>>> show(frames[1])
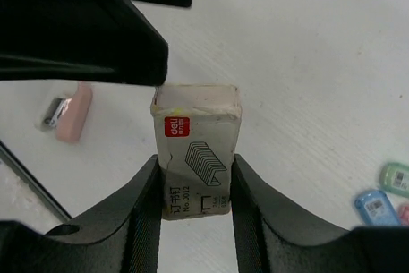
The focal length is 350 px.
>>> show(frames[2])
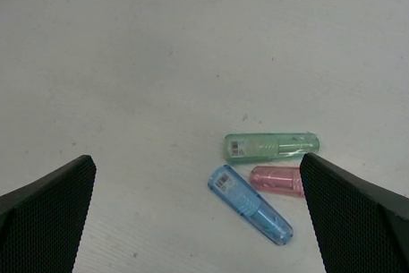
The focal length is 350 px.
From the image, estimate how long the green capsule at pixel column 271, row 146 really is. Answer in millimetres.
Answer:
My estimate is 84 millimetres.
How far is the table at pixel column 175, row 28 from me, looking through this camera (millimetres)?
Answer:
Maybe 368 millimetres.
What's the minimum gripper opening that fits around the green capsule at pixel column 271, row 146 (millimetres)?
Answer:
Best guess: 24 millimetres.
